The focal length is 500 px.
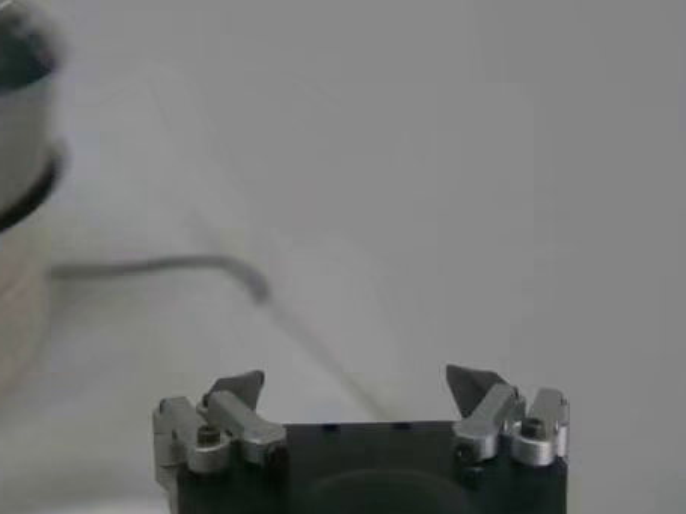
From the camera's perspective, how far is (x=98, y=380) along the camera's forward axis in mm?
399

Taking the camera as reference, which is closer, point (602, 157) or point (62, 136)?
point (602, 157)

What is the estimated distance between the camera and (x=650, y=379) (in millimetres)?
344

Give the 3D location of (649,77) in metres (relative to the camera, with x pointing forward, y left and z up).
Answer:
(0.306, -0.188, 0.110)

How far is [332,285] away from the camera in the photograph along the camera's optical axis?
51.1 centimetres

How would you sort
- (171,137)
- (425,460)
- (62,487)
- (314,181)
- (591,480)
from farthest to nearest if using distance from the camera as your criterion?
(171,137) > (314,181) > (591,480) > (62,487) > (425,460)

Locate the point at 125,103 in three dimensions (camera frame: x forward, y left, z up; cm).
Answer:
(65.6, 28.3, 20.0)

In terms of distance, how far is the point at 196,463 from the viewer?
0.456ft

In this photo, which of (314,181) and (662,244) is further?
(314,181)

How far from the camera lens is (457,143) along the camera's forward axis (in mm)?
395

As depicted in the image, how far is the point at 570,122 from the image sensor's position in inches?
13.38

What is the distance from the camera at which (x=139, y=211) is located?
1.926ft

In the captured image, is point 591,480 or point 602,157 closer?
point 602,157

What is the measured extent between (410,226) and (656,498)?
0.28 metres

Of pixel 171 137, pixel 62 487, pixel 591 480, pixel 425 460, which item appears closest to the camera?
pixel 425 460

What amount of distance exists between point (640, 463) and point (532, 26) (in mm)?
321

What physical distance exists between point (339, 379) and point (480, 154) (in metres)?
0.25

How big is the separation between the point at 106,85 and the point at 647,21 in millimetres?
631

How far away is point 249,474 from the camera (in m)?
0.14

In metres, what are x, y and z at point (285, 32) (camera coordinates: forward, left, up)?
(0.482, 0.055, 0.214)

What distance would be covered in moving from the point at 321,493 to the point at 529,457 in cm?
6.2

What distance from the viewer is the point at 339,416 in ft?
1.50

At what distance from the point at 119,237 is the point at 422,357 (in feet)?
1.13
